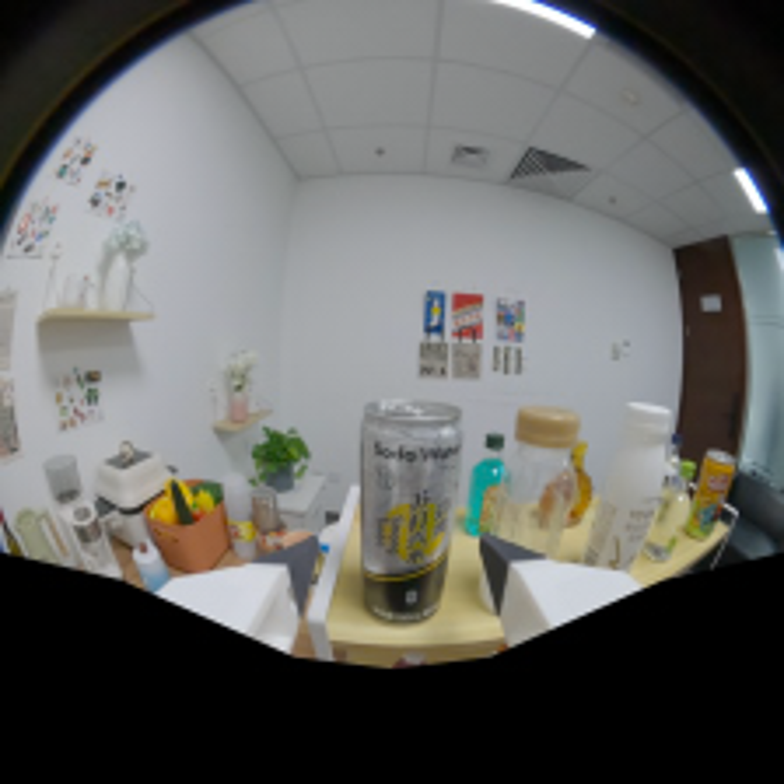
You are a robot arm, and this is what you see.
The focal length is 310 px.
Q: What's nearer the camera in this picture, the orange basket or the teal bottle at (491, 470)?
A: The teal bottle
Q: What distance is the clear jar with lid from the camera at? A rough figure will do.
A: 15 cm
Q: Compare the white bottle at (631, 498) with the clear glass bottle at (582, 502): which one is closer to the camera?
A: The white bottle
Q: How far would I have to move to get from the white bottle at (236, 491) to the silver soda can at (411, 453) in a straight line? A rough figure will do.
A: 61 cm
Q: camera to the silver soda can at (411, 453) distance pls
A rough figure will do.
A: 14 cm
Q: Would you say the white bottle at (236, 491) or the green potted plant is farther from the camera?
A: The green potted plant
